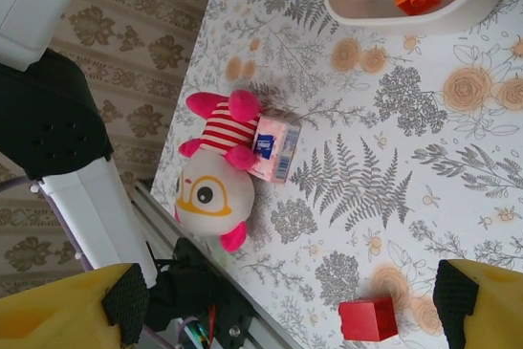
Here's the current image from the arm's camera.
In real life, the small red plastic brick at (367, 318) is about 4.8 cm long.
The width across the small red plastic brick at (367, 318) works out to 3.3 cm.
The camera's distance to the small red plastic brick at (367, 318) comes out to 32.3 cm.
